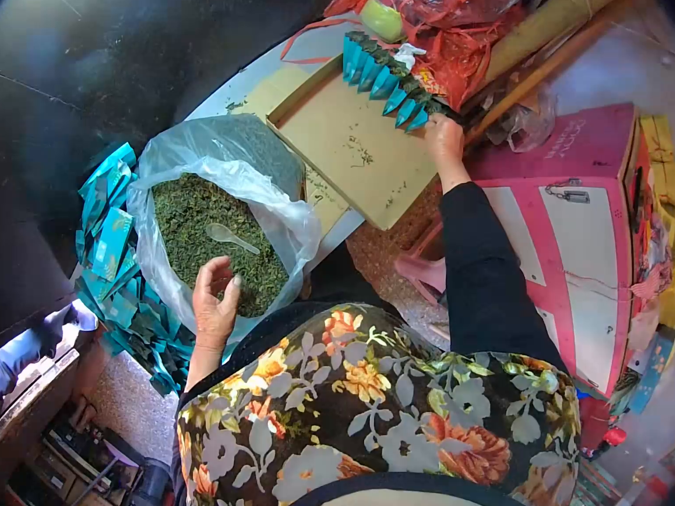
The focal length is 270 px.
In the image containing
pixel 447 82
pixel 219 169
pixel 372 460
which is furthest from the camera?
pixel 447 82

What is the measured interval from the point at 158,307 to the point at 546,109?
4.489 ft

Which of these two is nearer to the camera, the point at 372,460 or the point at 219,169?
the point at 372,460

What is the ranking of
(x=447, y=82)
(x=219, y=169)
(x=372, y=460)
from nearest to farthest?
1. (x=372, y=460)
2. (x=219, y=169)
3. (x=447, y=82)

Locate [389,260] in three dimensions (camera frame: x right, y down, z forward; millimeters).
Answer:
(238, 35, 1226)

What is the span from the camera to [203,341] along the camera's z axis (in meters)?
0.327

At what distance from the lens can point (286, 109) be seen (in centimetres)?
50.8

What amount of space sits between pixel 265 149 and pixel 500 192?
2.455 feet

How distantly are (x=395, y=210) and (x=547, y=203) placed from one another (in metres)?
1.149

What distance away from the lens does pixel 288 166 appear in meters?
0.489

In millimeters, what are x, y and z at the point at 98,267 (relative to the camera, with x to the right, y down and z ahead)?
(-452, 27, 362)

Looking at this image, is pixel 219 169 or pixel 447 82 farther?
pixel 447 82

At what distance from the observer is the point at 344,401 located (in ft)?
0.541

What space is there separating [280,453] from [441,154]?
0.462m

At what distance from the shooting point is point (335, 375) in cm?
18.1

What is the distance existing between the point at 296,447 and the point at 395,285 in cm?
116.3

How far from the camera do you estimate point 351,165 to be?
57.2 centimetres

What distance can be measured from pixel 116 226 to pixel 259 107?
375 millimetres

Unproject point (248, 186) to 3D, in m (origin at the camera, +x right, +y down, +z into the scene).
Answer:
(-0.122, -0.092, 0.352)

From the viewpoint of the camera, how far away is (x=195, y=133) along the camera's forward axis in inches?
16.10

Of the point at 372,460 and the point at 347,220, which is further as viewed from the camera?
the point at 347,220

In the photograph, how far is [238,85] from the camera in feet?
1.622

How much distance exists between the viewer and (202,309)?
1.089 feet
